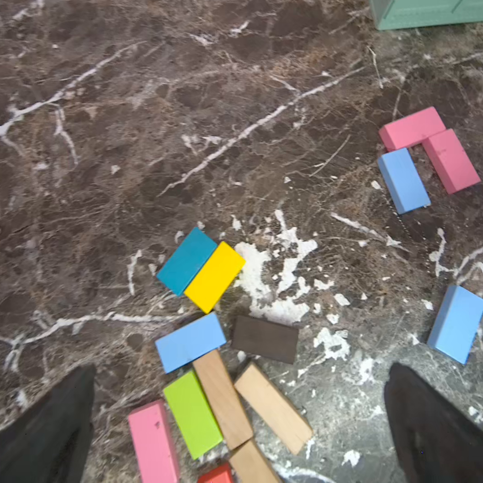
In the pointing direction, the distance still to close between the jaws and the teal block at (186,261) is 7.3 inches.
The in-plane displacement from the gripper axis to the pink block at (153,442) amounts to 3.0 inches left and 7.9 inches down.
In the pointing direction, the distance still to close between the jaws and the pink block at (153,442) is 3.5 inches.
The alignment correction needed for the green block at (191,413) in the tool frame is 1.7 inches left and 7.3 inches down.
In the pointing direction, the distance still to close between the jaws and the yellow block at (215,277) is 6.9 inches.
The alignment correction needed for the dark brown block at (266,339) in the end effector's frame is 0.9 inches right and 5.6 inches down.
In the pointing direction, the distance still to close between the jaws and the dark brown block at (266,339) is 5.5 inches.
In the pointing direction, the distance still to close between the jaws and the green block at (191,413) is 4.0 inches.
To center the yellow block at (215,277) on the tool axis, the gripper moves 0.9 inches left and 4.0 inches down.
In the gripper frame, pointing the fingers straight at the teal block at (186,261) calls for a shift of 2.1 inches left and 3.6 inches down.
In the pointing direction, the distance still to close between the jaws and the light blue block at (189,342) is 5.5 inches.
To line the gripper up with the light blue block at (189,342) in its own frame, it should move 1.8 inches left and 5.7 inches down.
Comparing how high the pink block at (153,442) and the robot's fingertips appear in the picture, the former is lower.
